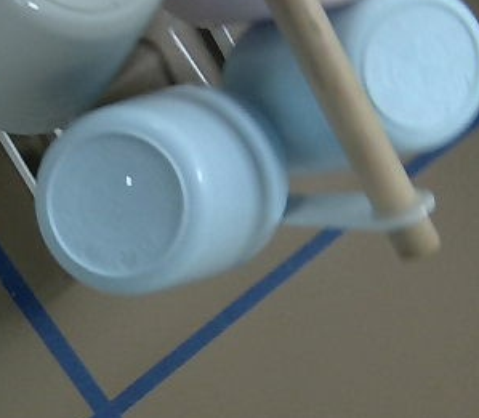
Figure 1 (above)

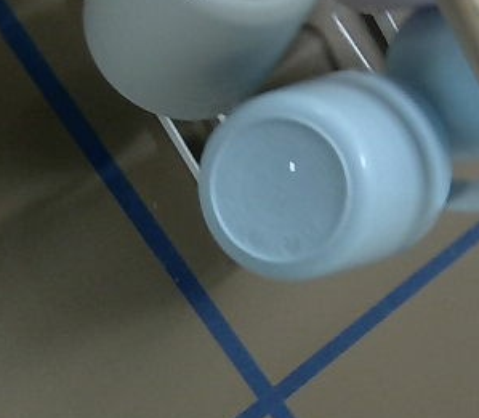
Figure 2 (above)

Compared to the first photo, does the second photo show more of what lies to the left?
yes
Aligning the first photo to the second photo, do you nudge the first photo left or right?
right
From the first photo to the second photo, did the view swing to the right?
no
